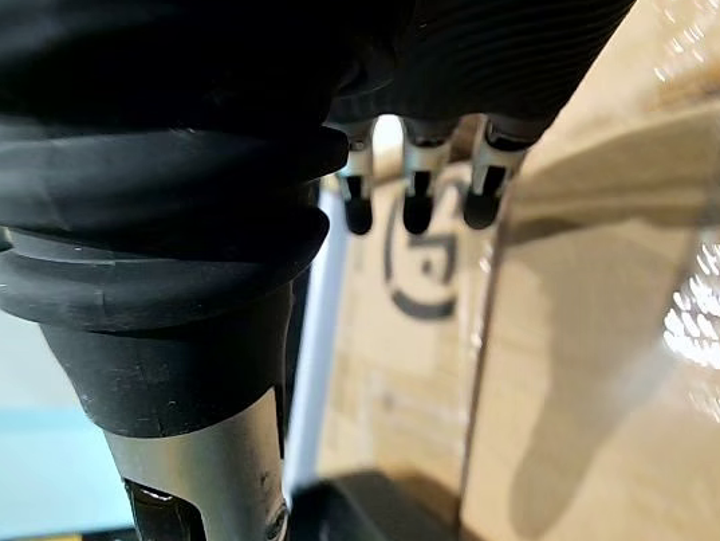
Depth of the surface at (220, 534) from the viewer?
A) 8.6 centimetres
B) 12.5 centimetres
A) 8.6 centimetres
How far away from the viewer does the surface at (535, 57) sit?
A) 5.1 centimetres
B) 8.3 centimetres
B) 8.3 centimetres
Tell me the distance from the viewpoint to the surface at (200, 534).
A) 6.0 centimetres
B) 8.4 centimetres
B) 8.4 centimetres
From the camera, how far is the surface at (409, 153)?
A) 23.4 centimetres
B) 10.5 centimetres
C) 15.7 centimetres
C) 15.7 centimetres
What's the z-distance of the surface at (225, 426) from the camera?
A) 7.4 centimetres
B) 13.1 centimetres
A) 7.4 centimetres
